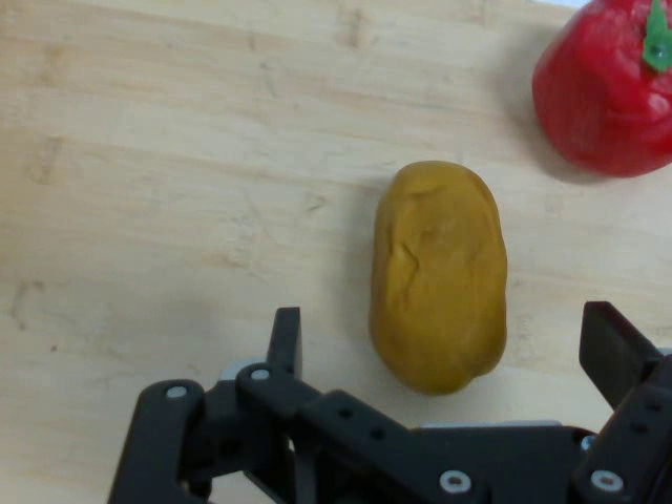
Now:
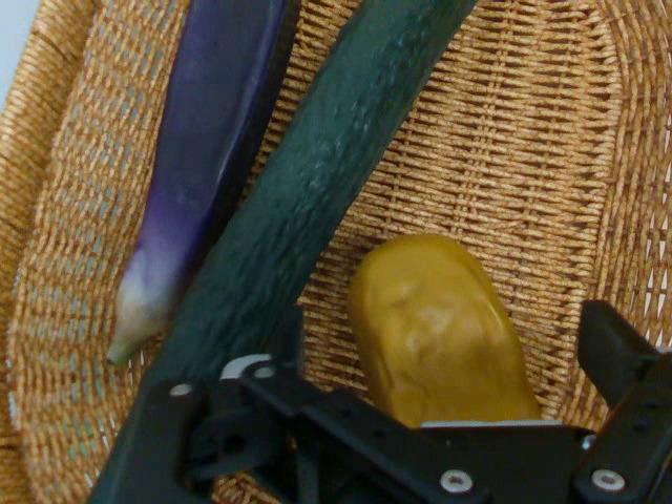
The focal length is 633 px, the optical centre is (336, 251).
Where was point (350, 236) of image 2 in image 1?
out of view
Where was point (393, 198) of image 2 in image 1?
out of view
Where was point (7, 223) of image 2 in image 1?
out of view
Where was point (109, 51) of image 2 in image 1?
out of view
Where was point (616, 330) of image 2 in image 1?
on the gripper
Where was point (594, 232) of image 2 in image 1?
out of view
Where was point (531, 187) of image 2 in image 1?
out of view
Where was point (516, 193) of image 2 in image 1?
out of view
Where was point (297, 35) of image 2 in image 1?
out of view
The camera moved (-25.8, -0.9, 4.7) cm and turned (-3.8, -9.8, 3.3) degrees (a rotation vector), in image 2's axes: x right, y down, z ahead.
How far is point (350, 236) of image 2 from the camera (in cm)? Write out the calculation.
Same point in image 1: out of view, so can't triangulate
Depth by eye ≈ 27.6 cm
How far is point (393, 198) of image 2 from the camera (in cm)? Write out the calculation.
Same point in image 1: out of view, so can't triangulate
Depth by eye ≈ 27.5 cm
